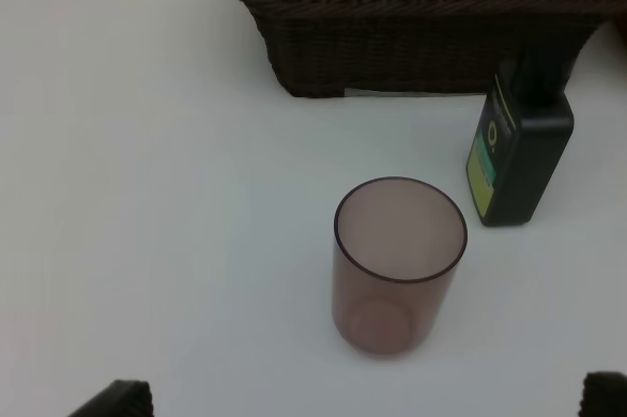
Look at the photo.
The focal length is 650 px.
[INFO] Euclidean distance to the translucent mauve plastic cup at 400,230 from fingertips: 265 mm
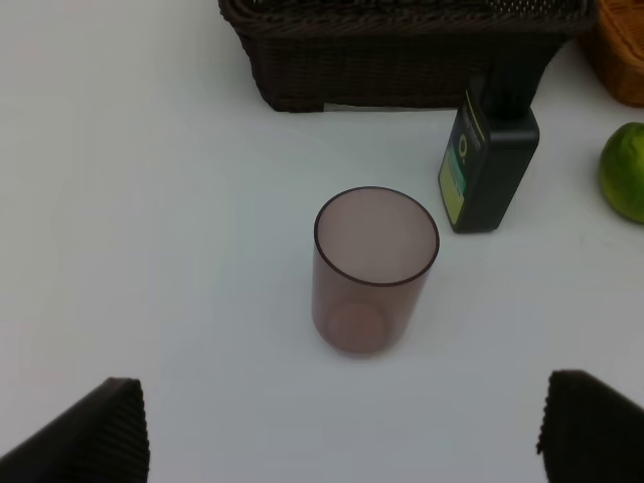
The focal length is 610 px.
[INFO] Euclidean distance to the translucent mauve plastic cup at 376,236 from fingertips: 265 mm
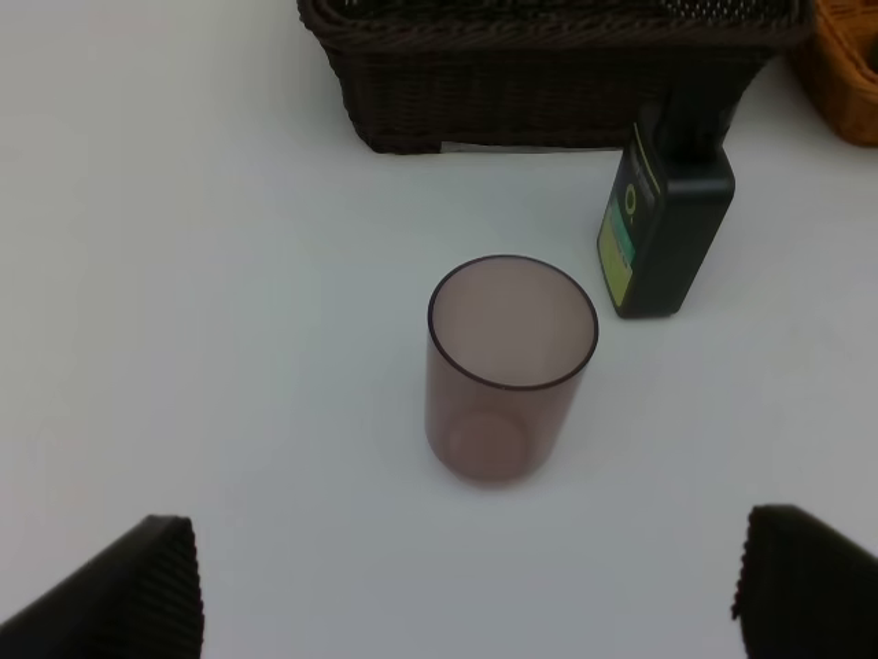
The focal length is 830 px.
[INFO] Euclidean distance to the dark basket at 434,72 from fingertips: 411 mm
